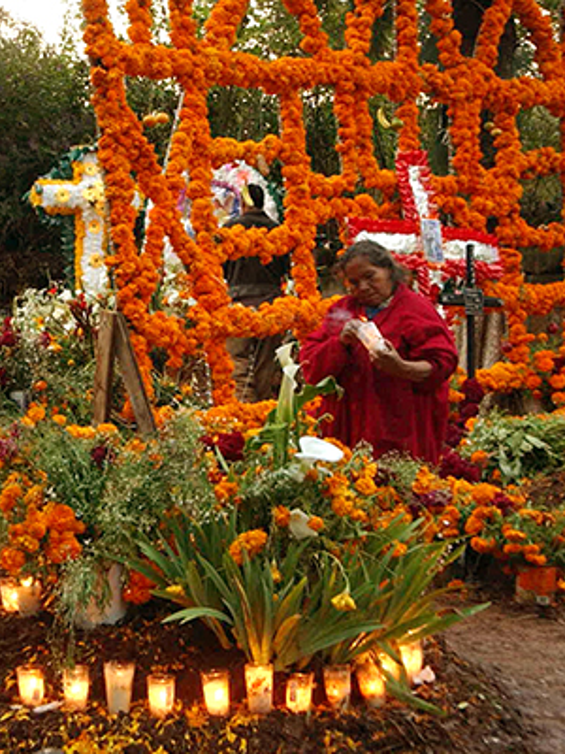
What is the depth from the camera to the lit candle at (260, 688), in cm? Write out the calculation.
Edges: (259, 665), (259, 713)
True span across the view ≈ 13.9 cm
Apparent span = 713 - 665 = 48 px
Focal length ≈ 950 px
Distance from the camera = focal length * true span / apparent span = 950 * 13.9 / 48 = 275.1 cm
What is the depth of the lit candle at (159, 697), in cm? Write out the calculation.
Edges: (160, 672), (160, 717)
True span across the view ≈ 12.7 cm
Apparent span = 717 - 672 = 45 px
Distance from the camera = focal length * true span / apparent span = 950 * 12.7 / 45 = 268.1 cm
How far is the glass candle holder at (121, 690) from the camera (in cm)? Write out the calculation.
Edges: (116, 661), (116, 714)
True span across the view ≈ 15.6 cm
Apparent span = 714 - 661 = 53 px
Distance from the camera = focal length * true span / apparent span = 950 * 15.6 / 53 = 279.6 cm
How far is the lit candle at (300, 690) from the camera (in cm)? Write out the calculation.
Edges: (299, 672), (299, 713)
True span across the view ≈ 11.8 cm
Apparent span = 713 - 672 = 41 px
Distance from the camera = focal length * true span / apparent span = 950 * 11.8 / 41 = 273.4 cm
